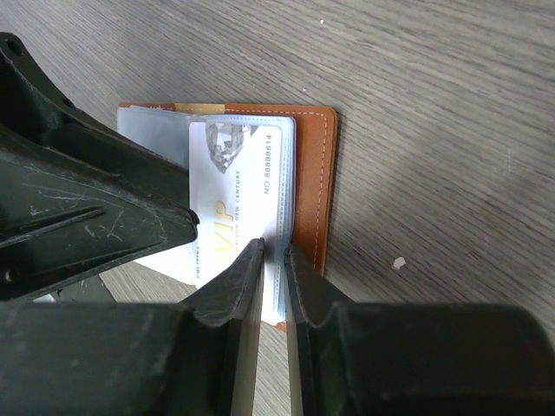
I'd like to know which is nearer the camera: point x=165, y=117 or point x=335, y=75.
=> point x=335, y=75
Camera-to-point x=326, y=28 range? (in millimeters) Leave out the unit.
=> 128
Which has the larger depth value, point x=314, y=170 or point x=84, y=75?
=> point x=84, y=75
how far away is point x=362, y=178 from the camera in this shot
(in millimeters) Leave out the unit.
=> 128
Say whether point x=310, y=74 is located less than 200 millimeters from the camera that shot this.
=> yes
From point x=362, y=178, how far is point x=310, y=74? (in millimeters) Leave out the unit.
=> 47
